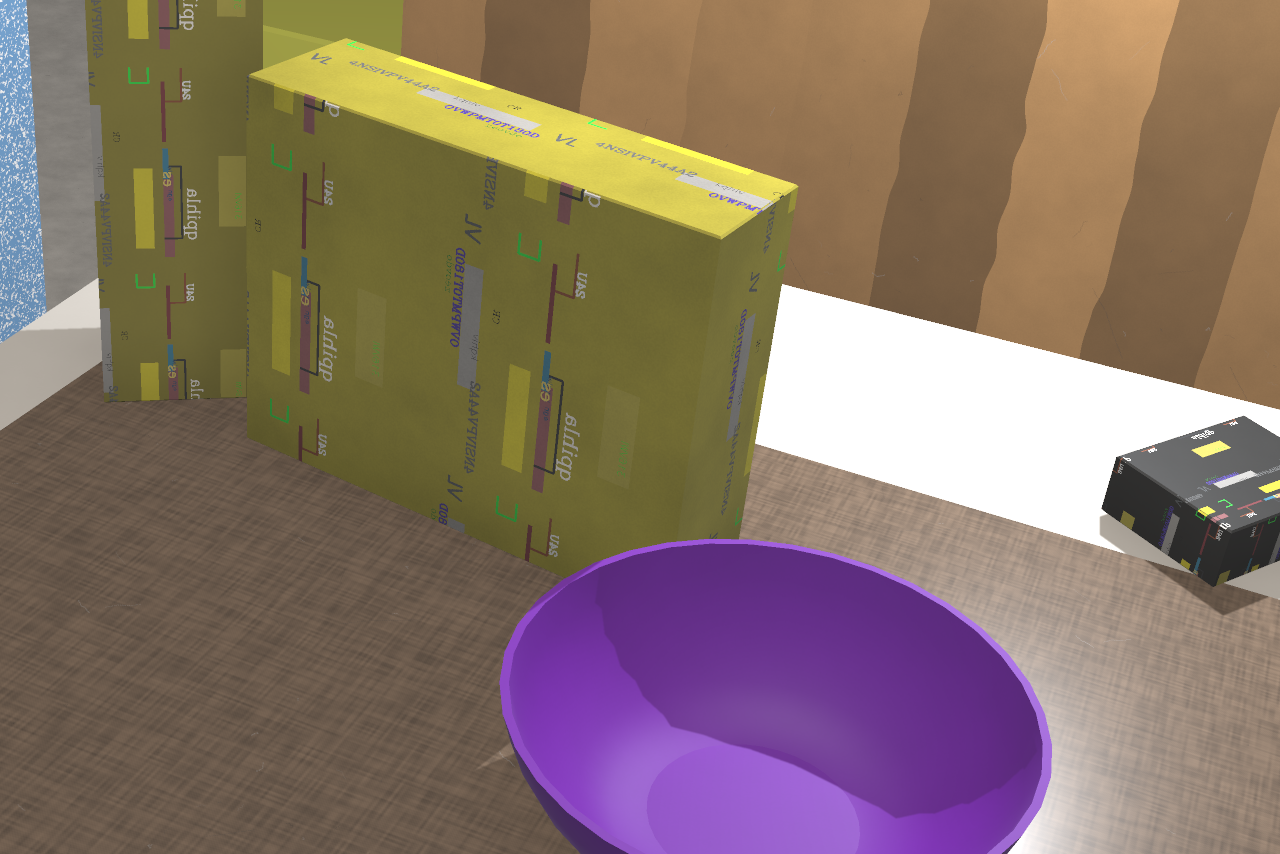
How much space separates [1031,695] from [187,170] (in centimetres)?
39.9

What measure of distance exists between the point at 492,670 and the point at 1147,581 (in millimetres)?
287

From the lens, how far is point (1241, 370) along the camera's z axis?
3.638ft

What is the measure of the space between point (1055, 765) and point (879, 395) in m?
0.27

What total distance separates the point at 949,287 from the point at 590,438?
521mm

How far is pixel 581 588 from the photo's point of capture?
0.63 meters

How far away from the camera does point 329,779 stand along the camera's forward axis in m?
0.61

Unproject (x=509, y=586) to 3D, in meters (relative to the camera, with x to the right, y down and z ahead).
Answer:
(-0.051, 0.063, 0.710)

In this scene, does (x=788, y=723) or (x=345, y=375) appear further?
(x=345, y=375)

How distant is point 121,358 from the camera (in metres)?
0.78

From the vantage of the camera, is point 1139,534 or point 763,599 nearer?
point 763,599

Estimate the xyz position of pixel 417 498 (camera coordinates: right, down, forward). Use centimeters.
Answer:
(-9.1, 2.9, 74.2)

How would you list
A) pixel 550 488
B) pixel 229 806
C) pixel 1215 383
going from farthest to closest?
pixel 1215 383, pixel 550 488, pixel 229 806

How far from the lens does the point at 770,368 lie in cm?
89.2

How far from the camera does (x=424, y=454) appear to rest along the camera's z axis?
730 mm

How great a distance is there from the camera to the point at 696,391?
648 millimetres

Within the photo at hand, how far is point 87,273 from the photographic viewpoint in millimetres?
2742
